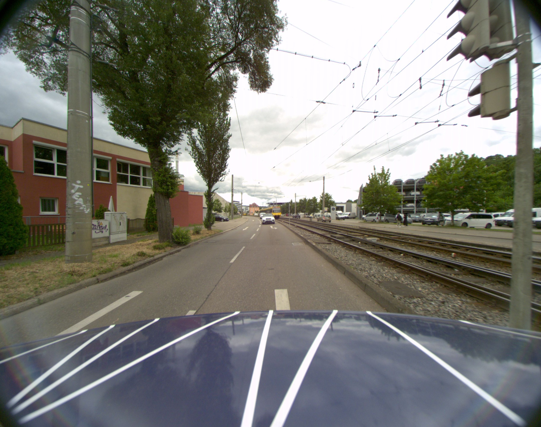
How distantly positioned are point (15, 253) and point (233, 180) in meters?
41.9

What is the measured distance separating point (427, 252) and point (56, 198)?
2098 centimetres

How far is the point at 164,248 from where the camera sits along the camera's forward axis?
831cm

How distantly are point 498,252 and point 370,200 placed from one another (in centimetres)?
2617

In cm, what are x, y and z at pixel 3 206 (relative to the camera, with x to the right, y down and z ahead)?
(-892, -31, 632)

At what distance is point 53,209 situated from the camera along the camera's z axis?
1369 centimetres

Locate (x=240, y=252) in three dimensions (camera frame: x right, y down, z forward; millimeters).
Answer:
(-1390, 1635, 8477)

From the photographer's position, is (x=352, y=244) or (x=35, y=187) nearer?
(x=352, y=244)

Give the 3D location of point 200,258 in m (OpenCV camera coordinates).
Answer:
(-2.83, 1.69, 7.52)

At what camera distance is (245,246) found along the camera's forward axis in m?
10.0

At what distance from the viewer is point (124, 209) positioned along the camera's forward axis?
610 inches

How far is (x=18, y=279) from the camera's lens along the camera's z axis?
438 cm

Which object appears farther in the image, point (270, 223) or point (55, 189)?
point (270, 223)

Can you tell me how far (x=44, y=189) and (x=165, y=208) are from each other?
9211 millimetres

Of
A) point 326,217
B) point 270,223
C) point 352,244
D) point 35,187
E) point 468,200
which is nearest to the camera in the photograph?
point 352,244

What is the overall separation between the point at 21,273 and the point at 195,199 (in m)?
20.6

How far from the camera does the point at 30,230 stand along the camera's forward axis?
7195 millimetres

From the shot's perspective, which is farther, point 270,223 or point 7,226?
point 270,223

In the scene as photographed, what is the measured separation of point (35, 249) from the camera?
749 cm

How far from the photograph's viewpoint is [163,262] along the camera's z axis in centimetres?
716

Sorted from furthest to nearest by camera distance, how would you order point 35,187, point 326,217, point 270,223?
1. point 326,217
2. point 270,223
3. point 35,187

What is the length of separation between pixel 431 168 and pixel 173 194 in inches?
1101

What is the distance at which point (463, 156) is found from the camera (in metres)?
20.7
